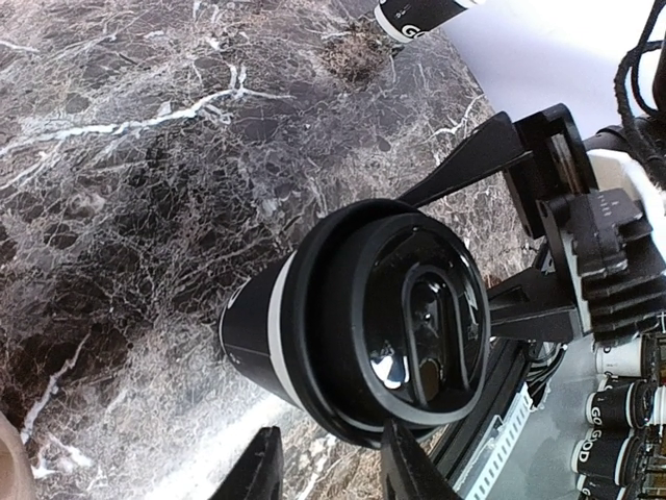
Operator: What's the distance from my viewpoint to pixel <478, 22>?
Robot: roughly 18 in
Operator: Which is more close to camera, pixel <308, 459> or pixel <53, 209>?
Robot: pixel <53, 209>
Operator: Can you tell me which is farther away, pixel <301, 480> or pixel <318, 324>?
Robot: pixel <301, 480>
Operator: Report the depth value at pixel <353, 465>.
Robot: roughly 9 in
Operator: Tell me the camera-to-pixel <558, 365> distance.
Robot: roughly 16 in
